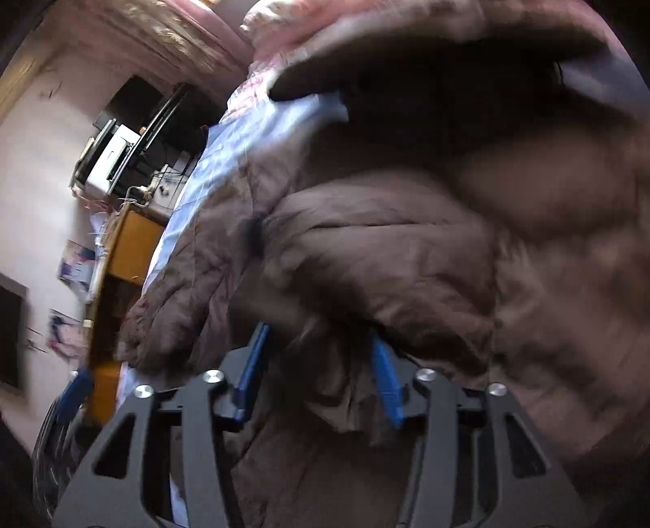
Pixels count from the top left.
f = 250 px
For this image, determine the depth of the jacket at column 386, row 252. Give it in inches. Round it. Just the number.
4

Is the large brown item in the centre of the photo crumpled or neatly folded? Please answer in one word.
Crumpled

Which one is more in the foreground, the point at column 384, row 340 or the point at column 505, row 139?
point at column 384, row 340

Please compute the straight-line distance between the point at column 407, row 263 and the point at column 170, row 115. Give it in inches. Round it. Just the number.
66

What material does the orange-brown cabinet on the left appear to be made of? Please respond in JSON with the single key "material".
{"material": "wood"}

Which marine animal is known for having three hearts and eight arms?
The octopus is known for having three hearts and eight arms.

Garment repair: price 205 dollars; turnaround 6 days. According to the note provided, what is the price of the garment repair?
The price of the garment repair is 205 dollars.

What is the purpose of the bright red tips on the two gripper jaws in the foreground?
The tips of the gripper jaws are blue rather than red, and they appear to be intended for grasping objects.

